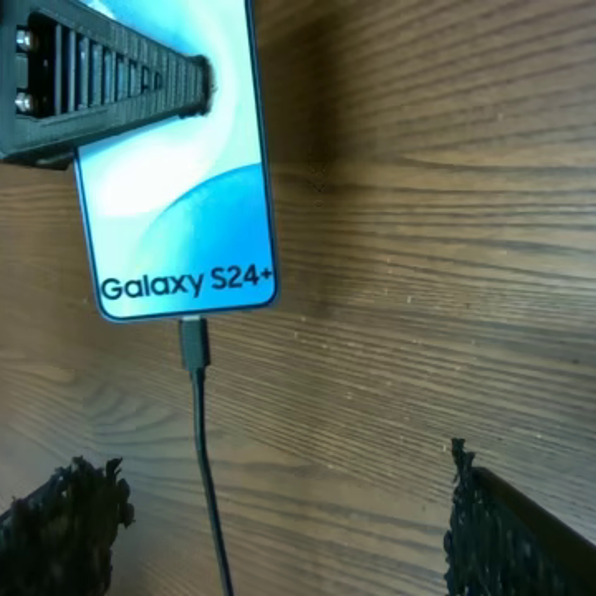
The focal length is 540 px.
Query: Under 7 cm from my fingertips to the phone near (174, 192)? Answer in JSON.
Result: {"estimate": false}
